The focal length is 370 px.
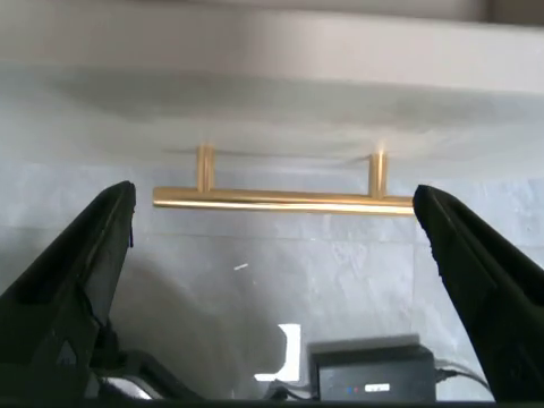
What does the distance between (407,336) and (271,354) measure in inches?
9.59

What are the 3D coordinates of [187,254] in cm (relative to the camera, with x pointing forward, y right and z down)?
(62.8, -14.5, 8.7)

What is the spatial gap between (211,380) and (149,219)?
30.3 cm

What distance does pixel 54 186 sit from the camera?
24.64 inches

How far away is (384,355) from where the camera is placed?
25.70 inches

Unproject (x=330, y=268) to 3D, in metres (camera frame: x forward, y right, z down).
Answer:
(0.649, 0.100, 0.111)

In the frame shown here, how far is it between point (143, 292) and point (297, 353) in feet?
0.946

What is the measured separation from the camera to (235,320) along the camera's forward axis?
640mm

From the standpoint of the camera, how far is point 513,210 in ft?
2.263

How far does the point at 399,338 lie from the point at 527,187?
0.358 metres

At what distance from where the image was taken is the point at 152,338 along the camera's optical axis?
2.058 ft

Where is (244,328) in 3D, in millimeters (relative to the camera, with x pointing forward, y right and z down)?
(642, -49, 216)

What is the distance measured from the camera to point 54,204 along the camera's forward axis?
0.626 meters

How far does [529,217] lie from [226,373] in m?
0.611

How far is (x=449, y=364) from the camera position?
684mm

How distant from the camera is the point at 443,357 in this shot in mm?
682

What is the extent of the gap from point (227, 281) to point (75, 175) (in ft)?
1.067

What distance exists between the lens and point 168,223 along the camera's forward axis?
24.80 inches
